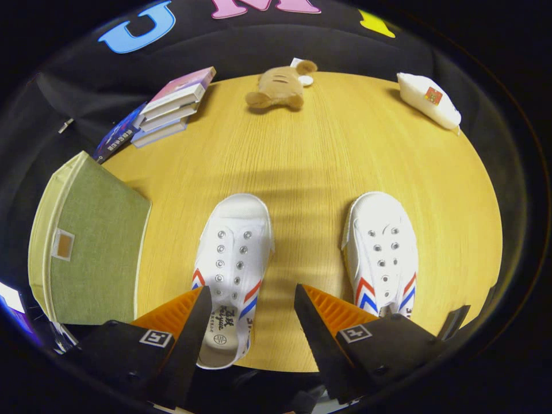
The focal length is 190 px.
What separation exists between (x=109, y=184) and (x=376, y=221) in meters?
0.351

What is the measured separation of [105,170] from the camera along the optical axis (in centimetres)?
18.5

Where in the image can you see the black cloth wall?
(248,49)

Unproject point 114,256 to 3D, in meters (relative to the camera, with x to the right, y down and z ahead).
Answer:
(-0.236, 0.083, 0.194)

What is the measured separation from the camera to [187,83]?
343mm

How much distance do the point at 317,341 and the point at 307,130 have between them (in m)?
0.327

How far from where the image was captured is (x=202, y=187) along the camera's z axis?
283 millimetres

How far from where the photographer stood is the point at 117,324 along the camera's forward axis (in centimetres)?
5.1

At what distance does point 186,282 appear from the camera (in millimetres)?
215

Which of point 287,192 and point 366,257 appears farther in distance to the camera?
point 287,192

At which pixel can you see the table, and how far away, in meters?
[316,155], 0.274 meters

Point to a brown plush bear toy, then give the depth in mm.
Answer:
(281, 86), 303 mm

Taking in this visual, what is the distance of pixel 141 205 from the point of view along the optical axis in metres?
0.267

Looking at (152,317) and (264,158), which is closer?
(152,317)

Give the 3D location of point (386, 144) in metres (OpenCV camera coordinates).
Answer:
(0.193, -0.124, 0.269)

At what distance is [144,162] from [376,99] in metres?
0.586

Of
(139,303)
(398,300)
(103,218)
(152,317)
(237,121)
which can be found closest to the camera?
(152,317)

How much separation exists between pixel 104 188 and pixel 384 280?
1.216 feet

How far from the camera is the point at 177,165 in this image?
1.060ft

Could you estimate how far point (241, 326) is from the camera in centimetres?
14.6
